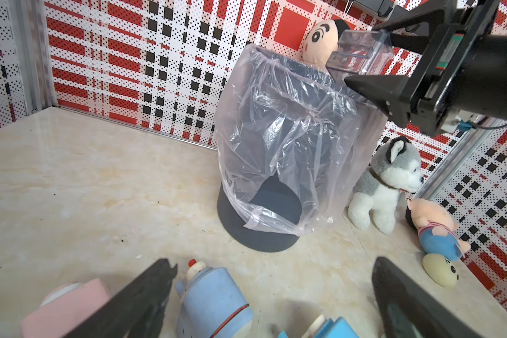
fingertip plane to the pale blue sharpener (centimetres) = 6.0
in-hand camera vertical offset from the tool axis to the pale blue sharpener (centimetres) = down: 13.3
lateral correction for the pale blue sharpener (centimetres) = left: 6.0
